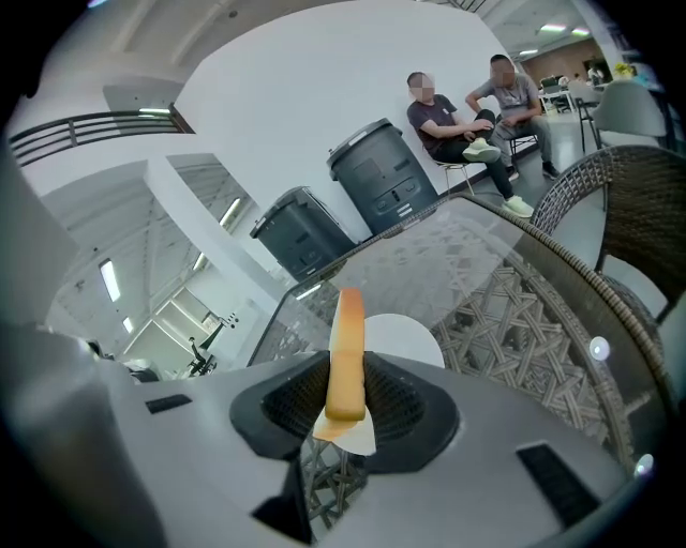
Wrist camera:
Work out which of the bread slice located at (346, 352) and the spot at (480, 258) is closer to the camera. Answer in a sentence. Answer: In the comparison between the bread slice located at (346, 352) and the spot at (480, 258), the closer to the camera is the bread slice located at (346, 352).
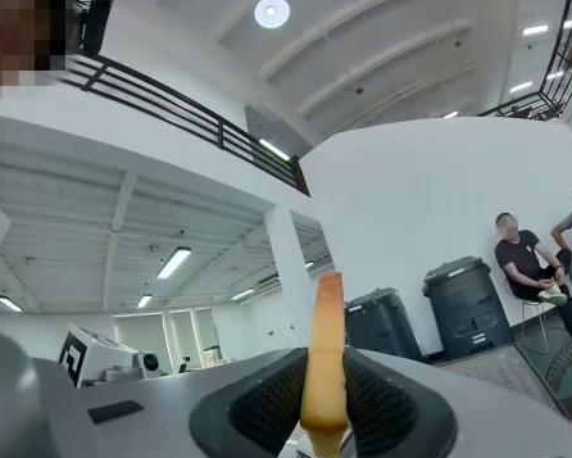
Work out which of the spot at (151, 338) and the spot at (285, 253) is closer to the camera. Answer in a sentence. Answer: In the comparison between the spot at (151, 338) and the spot at (285, 253), the closer to the camera is the spot at (285, 253).
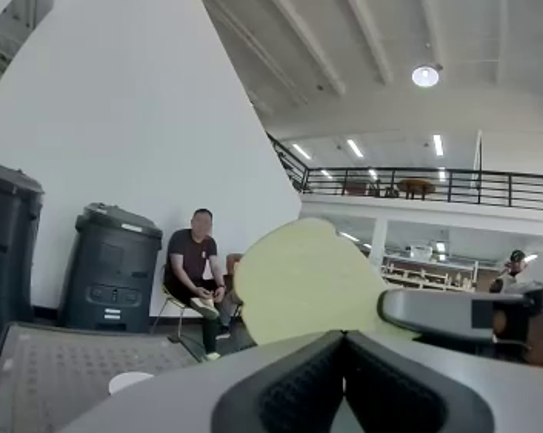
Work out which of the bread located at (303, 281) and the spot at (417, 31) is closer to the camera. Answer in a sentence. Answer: In the comparison between the bread located at (303, 281) and the spot at (417, 31), the closer to the camera is the bread located at (303, 281).
